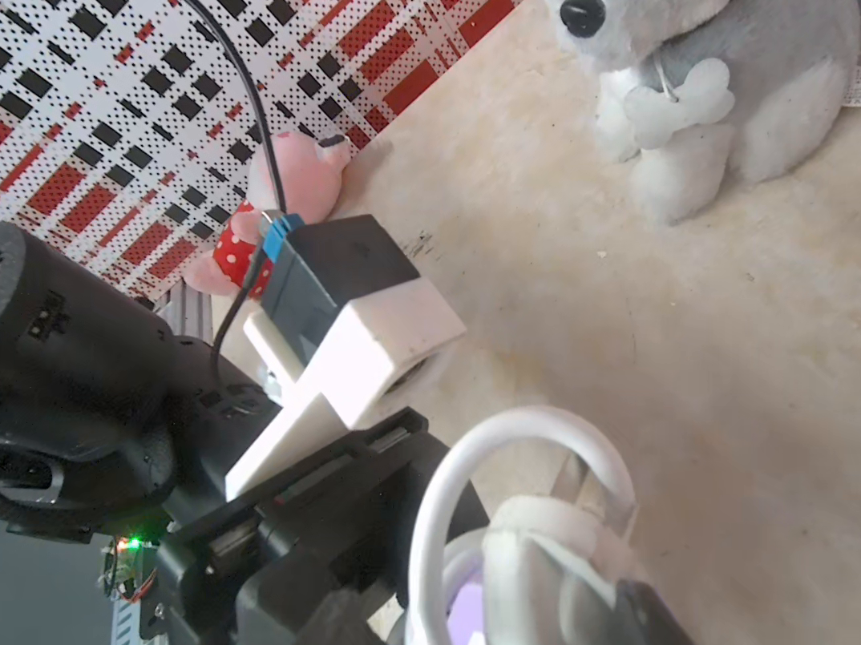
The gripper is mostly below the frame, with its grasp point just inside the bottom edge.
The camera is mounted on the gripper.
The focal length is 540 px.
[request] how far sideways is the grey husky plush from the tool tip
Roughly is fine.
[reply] right: 11 cm
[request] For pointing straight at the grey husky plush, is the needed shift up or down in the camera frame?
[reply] up
